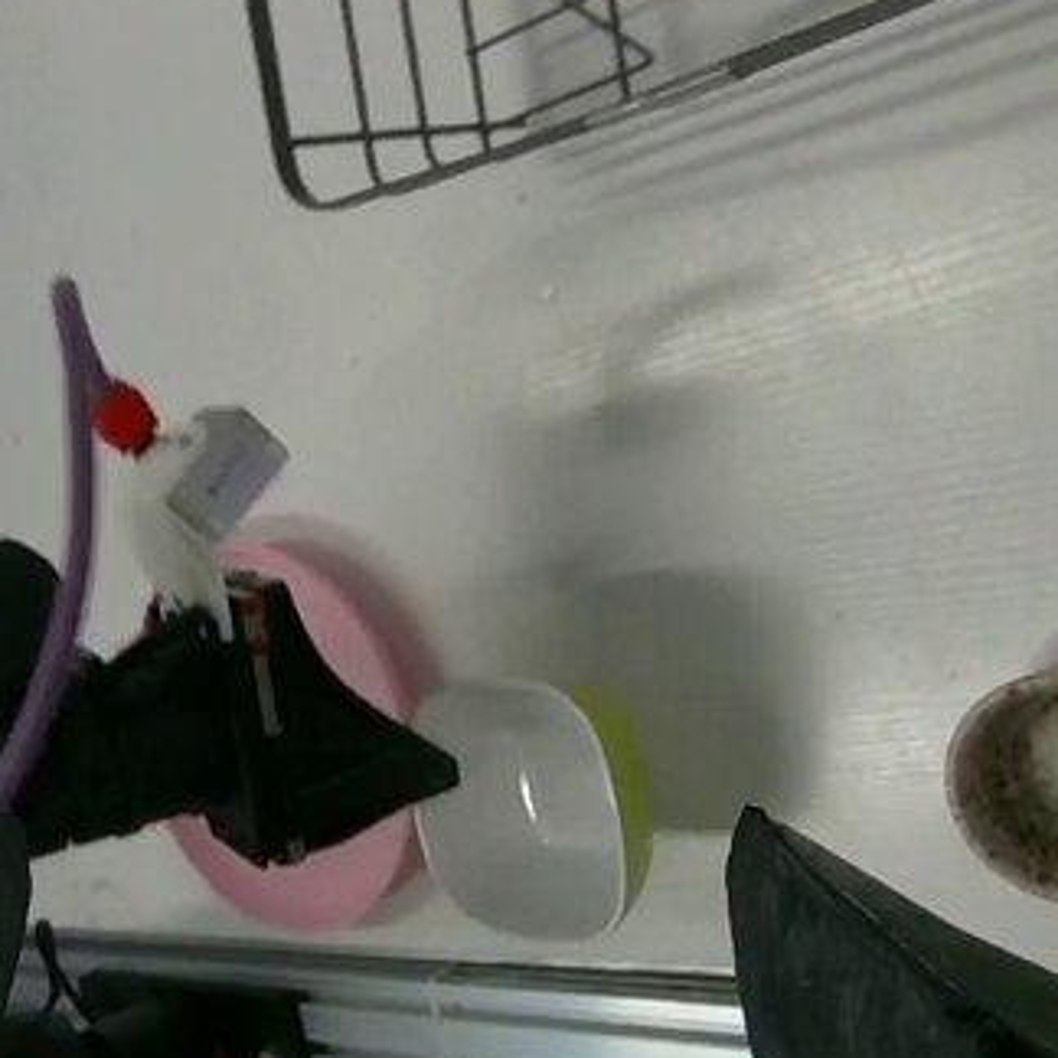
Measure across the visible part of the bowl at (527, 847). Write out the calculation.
True span ≈ 10.5 cm
Edges: (530, 684), (530, 938)
Span in pixels = 938 - 684 = 254 px
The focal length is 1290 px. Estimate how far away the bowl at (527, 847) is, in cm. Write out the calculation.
Distance = focal length * true span / span in pixels = 1290 * 10.5 / 254 = 53.3 cm
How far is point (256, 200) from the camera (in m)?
0.601
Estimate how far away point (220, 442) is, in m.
0.411
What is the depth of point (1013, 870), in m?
0.401
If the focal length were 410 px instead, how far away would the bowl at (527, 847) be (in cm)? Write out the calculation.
Distance = focal length * true span / span in pixels = 410 * 10.5 / 254 = 16.9 cm
